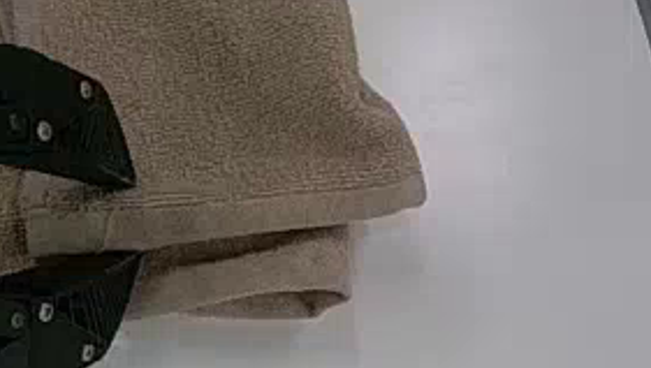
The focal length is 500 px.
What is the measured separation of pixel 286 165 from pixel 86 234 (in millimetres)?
89

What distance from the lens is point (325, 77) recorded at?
0.229m

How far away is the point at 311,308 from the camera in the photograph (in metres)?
0.213

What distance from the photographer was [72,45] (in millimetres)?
229

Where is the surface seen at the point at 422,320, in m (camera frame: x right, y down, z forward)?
(0.046, 0.066, 0.239)

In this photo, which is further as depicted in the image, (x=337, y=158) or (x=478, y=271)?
(x=478, y=271)

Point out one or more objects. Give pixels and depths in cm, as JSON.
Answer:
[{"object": "towel", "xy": [214, 82], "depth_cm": 23.2}]

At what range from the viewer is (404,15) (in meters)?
0.320

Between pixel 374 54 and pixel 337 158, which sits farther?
pixel 374 54

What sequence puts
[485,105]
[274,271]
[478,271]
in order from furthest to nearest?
[485,105], [478,271], [274,271]

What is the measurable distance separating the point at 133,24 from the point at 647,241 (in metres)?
0.327

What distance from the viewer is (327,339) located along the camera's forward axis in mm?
216

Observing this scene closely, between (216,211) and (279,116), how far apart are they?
0.172 feet

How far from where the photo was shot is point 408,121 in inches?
11.26

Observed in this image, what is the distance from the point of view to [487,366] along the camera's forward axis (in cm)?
24.2

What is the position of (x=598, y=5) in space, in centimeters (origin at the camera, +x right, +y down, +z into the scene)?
(21.6, -14.1, 41.4)

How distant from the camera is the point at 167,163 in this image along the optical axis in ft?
0.715

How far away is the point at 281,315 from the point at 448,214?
0.365 ft
